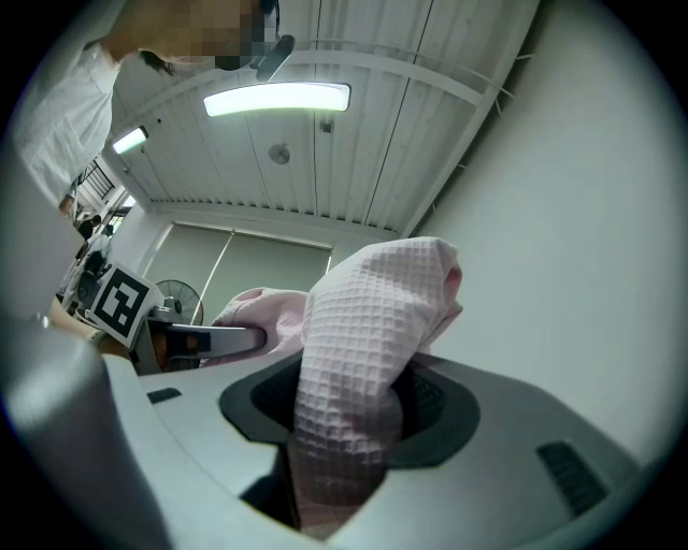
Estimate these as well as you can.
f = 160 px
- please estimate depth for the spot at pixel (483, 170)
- 0.9 m
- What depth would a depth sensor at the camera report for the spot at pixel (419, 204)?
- 1.5 m
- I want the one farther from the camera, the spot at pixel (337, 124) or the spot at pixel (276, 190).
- The spot at pixel (276, 190)
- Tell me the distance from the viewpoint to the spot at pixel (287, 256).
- 2.1 m
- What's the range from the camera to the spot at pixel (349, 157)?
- 1.4 m
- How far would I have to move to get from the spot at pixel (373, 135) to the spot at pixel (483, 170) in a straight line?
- 0.9 m
